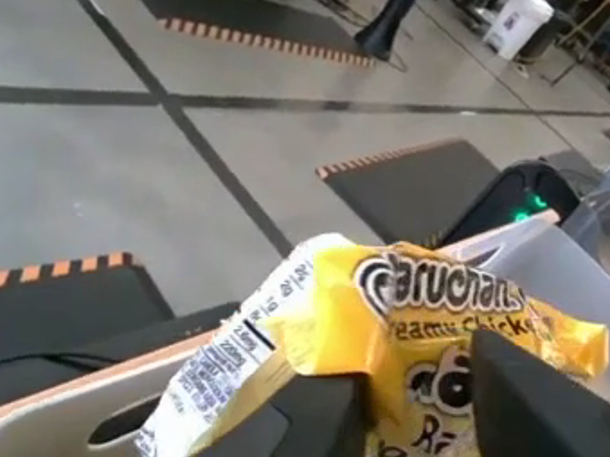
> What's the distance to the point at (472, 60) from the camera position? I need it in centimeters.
About 486.7 centimeters from the camera.
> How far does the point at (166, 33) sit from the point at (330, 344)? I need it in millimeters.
Roughly 2552 millimeters.
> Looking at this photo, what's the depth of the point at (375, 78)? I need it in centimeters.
About 335.4 centimeters from the camera.
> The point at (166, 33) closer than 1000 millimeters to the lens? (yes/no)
No.
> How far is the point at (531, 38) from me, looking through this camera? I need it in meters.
Estimated at 5.327 meters.
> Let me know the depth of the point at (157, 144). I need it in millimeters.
It's about 1847 millimeters away.
